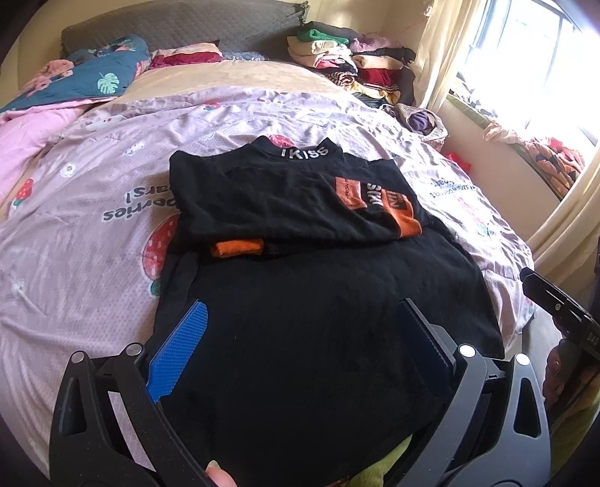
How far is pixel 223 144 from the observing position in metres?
0.374

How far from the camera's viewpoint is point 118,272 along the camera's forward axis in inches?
7.19

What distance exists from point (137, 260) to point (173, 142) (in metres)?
0.254

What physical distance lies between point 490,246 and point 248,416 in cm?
51.8

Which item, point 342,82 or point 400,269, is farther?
point 342,82

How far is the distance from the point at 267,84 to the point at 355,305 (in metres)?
0.934

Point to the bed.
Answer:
(75, 232)

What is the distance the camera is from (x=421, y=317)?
8.6cm

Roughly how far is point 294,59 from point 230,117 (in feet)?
5.011

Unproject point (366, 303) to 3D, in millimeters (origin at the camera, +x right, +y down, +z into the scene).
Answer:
(64, 62, 209)

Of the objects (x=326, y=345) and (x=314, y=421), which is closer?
(x=314, y=421)

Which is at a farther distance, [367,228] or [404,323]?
[367,228]

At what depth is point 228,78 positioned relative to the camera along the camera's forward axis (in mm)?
808

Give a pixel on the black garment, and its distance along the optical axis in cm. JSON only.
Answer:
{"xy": [319, 337], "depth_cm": 18.4}

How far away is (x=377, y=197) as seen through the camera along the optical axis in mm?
326

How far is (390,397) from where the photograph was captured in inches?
6.46

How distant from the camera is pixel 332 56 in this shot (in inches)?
49.07

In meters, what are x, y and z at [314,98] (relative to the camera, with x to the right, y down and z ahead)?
(0.047, -0.440, 0.630)

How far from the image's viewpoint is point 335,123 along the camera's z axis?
0.568 metres
